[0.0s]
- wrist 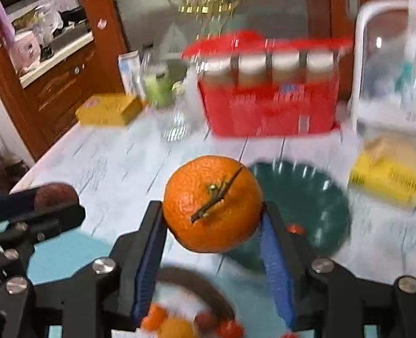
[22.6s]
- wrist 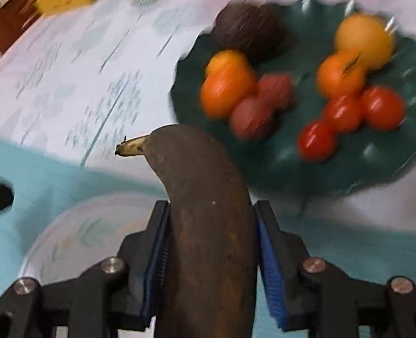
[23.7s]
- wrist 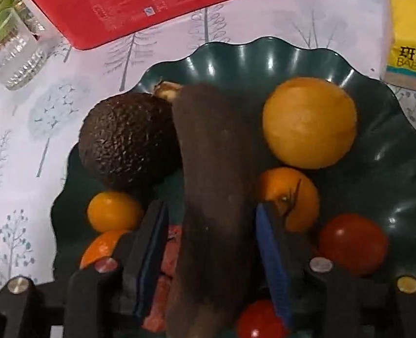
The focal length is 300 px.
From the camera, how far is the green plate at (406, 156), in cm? 14.4
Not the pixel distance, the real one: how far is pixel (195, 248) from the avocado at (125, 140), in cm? 7.8
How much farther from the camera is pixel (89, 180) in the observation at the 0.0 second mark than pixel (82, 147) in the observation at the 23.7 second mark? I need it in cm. 48.1
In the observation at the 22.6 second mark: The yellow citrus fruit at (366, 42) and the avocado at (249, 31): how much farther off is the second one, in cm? 4.1
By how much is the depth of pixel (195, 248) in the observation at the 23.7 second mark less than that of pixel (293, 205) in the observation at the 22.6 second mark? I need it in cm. 8.0
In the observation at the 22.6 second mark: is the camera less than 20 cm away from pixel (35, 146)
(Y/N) N.
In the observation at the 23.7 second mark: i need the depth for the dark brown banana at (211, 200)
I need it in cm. 12.8
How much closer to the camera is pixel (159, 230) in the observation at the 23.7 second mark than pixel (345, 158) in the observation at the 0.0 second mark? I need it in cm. 46.5
